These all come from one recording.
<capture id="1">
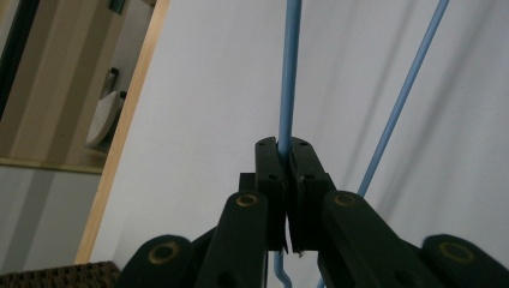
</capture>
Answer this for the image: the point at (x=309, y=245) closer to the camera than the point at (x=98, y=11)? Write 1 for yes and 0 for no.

1

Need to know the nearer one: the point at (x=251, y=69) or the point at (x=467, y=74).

In the depth comparison of the point at (x=251, y=69) and the point at (x=467, y=74), the closer one is the point at (x=467, y=74).

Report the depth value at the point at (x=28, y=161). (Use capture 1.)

From the lens, the point at (x=28, y=161) is about 109.2 centimeters away.

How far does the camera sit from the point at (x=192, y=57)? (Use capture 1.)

The point at (x=192, y=57) appears at a camera distance of 33.1 centimeters.

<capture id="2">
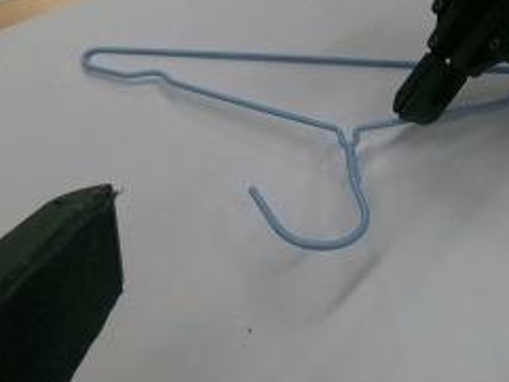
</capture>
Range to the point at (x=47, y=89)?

Looking through the camera, the point at (x=47, y=89) is about 33.5 centimeters away.

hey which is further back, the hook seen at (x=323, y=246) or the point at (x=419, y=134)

Depth comparison of the hook seen at (x=323, y=246) and the point at (x=419, y=134): the farther is the point at (x=419, y=134).

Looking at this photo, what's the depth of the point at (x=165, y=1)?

The point at (x=165, y=1) lies at roughly 41.5 centimeters from the camera.

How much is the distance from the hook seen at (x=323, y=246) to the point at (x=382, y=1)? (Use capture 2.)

The Euclidean distance from the hook seen at (x=323, y=246) to the point at (x=382, y=1) measures 27.8 centimeters.

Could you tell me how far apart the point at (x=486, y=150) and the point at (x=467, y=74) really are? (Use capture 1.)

The direct distance between the point at (x=486, y=150) and the point at (x=467, y=74) works out to 4.7 centimeters.

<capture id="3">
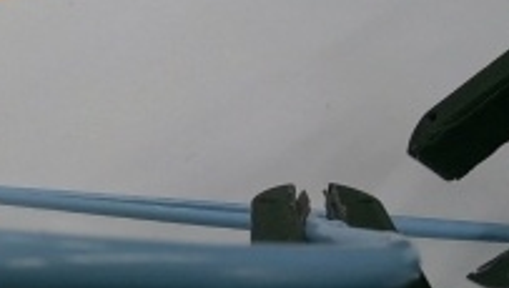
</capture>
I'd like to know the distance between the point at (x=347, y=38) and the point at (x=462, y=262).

A string stretched from the point at (x=347, y=38) to the point at (x=462, y=262) would measure 17.3 centimeters.

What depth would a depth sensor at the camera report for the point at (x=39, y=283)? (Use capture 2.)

Looking through the camera, the point at (x=39, y=283) is about 6.9 centimeters away.

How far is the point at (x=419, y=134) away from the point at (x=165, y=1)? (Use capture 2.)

The direct distance between the point at (x=419, y=134) and the point at (x=165, y=1) works out to 26.0 centimeters.

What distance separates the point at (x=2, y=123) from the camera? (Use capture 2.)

The estimated depth of the point at (x=2, y=123) from the camera is 31.2 centimeters.

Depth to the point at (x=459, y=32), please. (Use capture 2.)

The distance from the camera to the point at (x=459, y=32) comes out to 26.1 centimeters.

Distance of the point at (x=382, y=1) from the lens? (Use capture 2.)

The z-distance from the camera to the point at (x=382, y=1) is 41.3 centimeters.

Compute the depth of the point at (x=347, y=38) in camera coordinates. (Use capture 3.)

The point at (x=347, y=38) appears at a camera distance of 34.0 centimeters.

